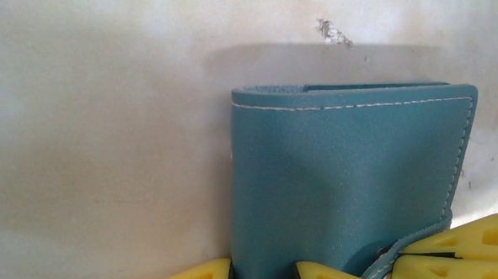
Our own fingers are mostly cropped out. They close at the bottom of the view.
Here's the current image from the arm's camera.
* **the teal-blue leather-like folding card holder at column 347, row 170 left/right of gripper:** Right.
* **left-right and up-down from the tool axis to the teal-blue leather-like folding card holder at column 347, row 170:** Right: 0.8 in and up: 1.2 in.
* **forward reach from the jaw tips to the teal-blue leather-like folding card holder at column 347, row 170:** 0.2 in.
